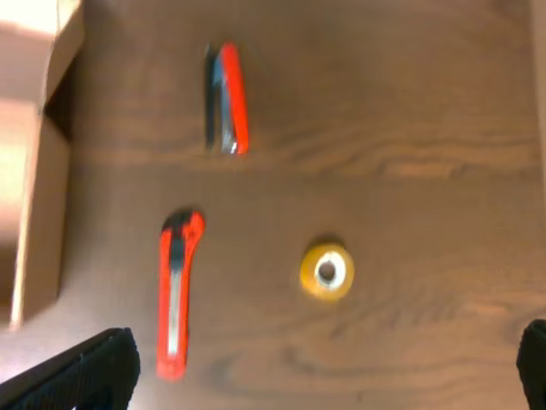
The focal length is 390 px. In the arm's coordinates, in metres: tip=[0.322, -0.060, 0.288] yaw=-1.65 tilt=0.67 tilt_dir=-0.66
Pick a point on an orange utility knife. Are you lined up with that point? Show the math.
Orange utility knife: pixel (179, 237)
Where the gripper would land if it went straight down: (195, 285)
Error right in the picture ≈ -0.018 m
Error up in the picture ≈ 0.044 m
Picture right, in the arm's axes = (cos(yaw), sin(yaw)) = (cos(-1.65), sin(-1.65)) = (-0.079, -0.997)
Picture up, in the arm's axes = (-sin(yaw), cos(yaw)) = (0.997, -0.079)
Move = error right × picture right + error up × picture up = -0.018 × (-0.079, -0.997) + 0.044 × (0.997, -0.079) = (0.045, 0.014) m
Target = tip + move = (0.322, -0.060) + (0.045, 0.014) = (0.367, -0.046) m
Length of the move = √(0.045² + 0.014²) = 0.047 m
Lined up (within 0.02 m)? 0.047 ≥ 0.02, so no
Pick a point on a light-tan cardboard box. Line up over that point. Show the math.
Light-tan cardboard box: pixel (11, 41)
Where the gripper would land if it went straight down: (195, 285)
Error right in the picture ≈ -0.151 m
Error up in the picture ≈ 0.192 m
Picture right, in the arm's axes = (cos(yaw), sin(yaw)) = (cos(-1.65), sin(-1.65)) = (-0.079, -0.997)
Picture up, in the arm's axes = (-sin(yaw), cos(yaw)) = (0.997, -0.079)
Move = error right × picture right + error up × picture up = -0.151 × (-0.079, -0.997) + 0.192 × (0.997, -0.079) = (0.203, 0.135) m
Target = tip + move = (0.322, -0.060) + (0.203, 0.135) = (0.525, 0.075) m
Length of the move = √(0.203² + 0.135²) = 0.244 m
Lined up before moving (within 0.02 m)? 0.244 ≥ 0.02, so no
